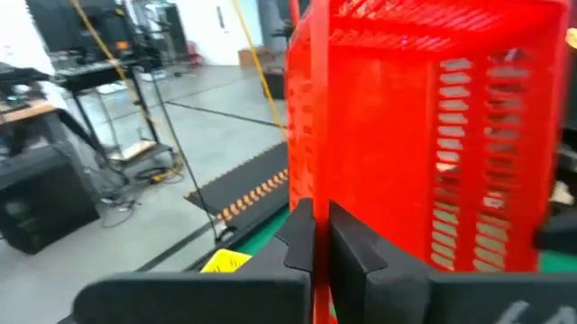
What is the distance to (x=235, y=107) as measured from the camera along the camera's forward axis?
4.338m

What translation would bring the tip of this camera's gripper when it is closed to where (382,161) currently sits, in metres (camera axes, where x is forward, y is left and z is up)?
(0.057, -0.042, 0.021)

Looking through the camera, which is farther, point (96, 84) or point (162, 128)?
point (162, 128)

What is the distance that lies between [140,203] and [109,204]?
0.275 m

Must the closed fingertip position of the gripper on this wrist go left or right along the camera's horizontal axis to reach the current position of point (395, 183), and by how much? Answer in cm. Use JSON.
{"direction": "right", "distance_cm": 5.0}

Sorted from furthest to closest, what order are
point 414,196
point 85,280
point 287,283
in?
point 85,280, point 414,196, point 287,283

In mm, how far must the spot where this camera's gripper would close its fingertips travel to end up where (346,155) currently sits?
60

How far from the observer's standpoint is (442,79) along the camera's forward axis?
0.551ft

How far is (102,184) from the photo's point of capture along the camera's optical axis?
8.420 ft

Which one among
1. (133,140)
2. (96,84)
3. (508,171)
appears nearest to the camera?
(508,171)

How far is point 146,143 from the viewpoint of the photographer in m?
3.022

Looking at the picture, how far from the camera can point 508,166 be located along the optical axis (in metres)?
0.142

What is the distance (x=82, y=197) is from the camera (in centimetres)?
208.6

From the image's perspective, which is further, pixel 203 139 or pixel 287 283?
pixel 203 139

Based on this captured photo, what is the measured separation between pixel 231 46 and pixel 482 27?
6.038 meters

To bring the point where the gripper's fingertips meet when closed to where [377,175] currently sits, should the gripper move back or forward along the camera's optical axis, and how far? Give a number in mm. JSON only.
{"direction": "forward", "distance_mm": 56}

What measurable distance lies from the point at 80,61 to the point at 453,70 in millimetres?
3007

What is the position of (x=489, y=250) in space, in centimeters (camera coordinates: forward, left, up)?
(14.9, -10.2, -4.4)

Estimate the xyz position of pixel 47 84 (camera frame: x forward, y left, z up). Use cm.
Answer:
(238.6, 201.2, 66.9)

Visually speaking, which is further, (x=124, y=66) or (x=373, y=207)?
(x=124, y=66)

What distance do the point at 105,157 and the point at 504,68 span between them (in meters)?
3.159

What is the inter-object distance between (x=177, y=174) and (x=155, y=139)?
0.598 meters

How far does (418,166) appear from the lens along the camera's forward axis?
0.565ft

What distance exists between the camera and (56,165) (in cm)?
192.8

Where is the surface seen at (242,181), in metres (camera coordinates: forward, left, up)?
(2.408, 0.402, -0.135)

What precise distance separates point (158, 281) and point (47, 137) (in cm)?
289.1

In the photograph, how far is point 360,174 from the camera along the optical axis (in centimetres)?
16.3
